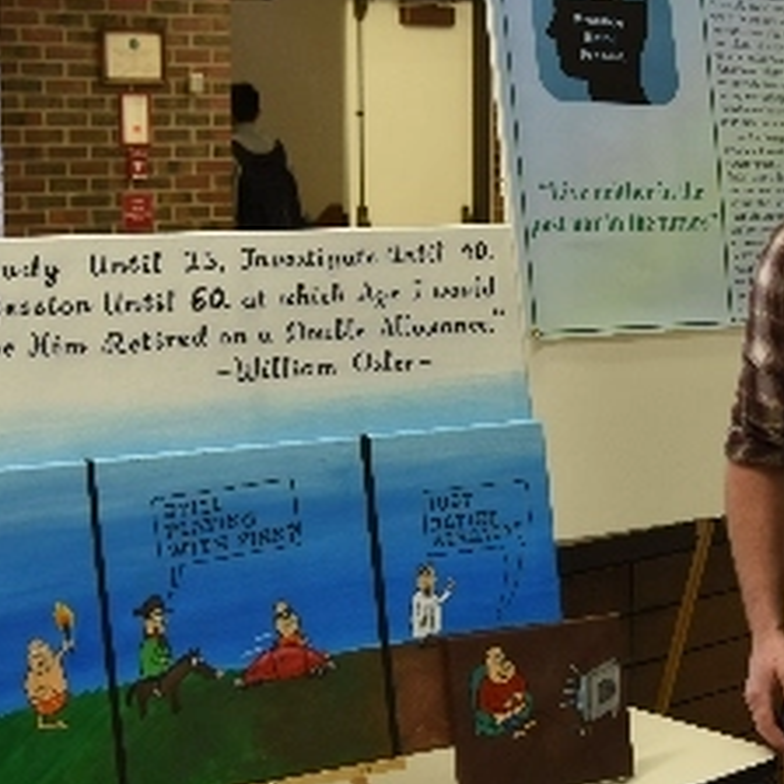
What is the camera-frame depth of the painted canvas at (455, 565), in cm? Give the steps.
Edges: (407, 431), (438, 747)
Real size across the view ≈ 34.7 cm
Size in the image = √((438 - 407)² + (747 - 431)²) = 318 px
Focal length ≈ 1780 px
Distance from the camera = focal length × real size / size in the image = 1780 × 34.7 / 318 = 194.2 cm
